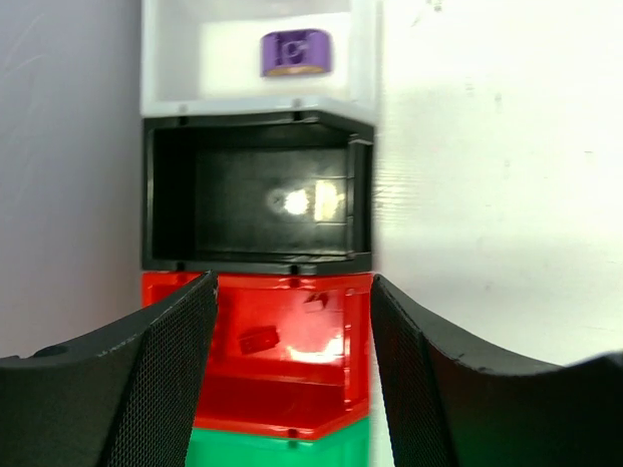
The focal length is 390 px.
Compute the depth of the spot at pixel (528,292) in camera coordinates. approx. 33.3 cm
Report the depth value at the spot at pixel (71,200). approx. 31.1 cm
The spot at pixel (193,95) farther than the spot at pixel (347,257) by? approx. 5.1 cm
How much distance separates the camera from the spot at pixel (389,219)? approx. 35.2 cm
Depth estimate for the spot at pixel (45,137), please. approx. 28.7 cm
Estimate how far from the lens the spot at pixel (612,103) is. approx. 32.0 cm
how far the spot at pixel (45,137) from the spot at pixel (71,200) approx. 5.1 cm
